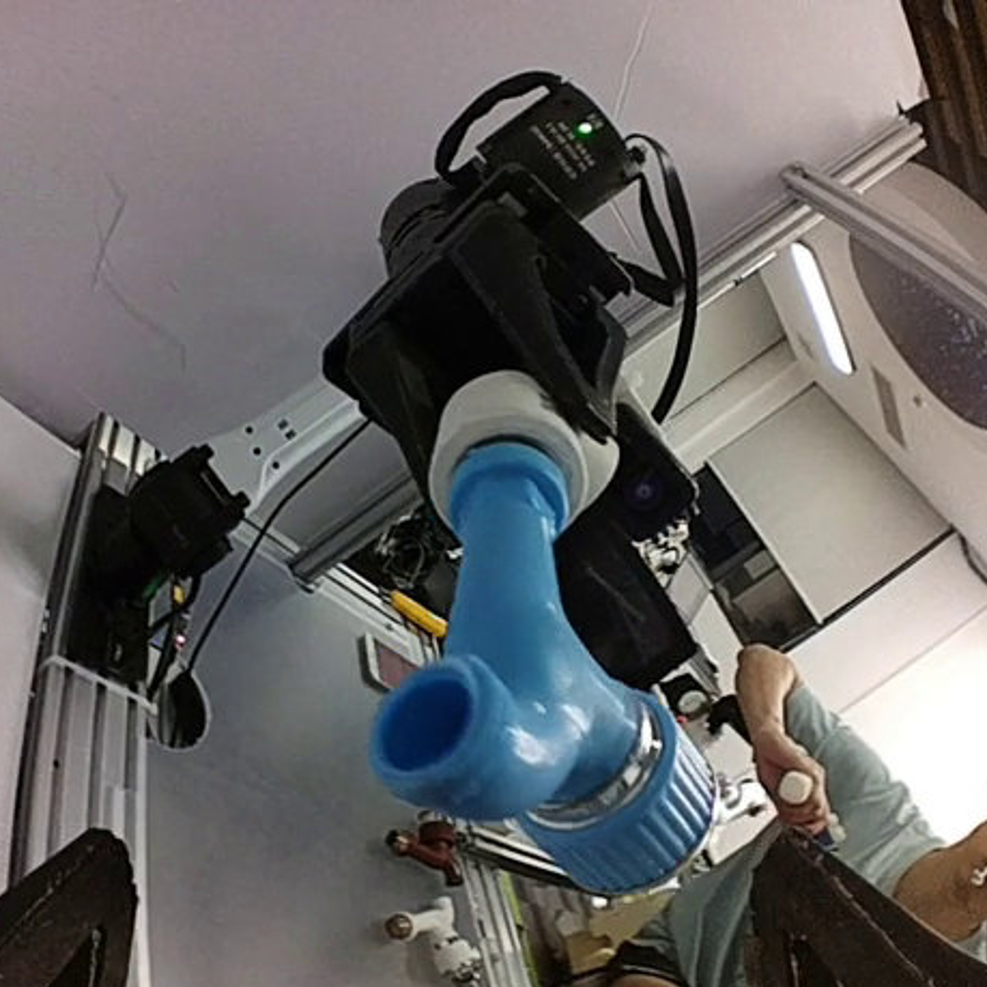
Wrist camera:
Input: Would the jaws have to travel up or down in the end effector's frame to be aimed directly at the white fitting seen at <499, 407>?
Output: up
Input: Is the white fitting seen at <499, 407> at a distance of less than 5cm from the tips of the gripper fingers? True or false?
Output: false
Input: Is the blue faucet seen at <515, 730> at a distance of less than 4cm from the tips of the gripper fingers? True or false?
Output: true
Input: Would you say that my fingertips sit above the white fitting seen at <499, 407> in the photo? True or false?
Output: false
